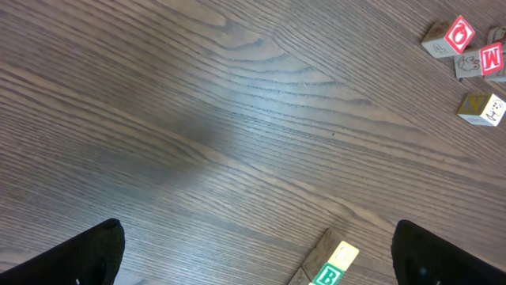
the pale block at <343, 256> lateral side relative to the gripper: Right.
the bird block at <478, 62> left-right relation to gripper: Right.
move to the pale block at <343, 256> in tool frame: 4.1 inches right / 6.8 inches down / 5.3 inches forward.
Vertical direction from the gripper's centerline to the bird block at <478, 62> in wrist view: Up.
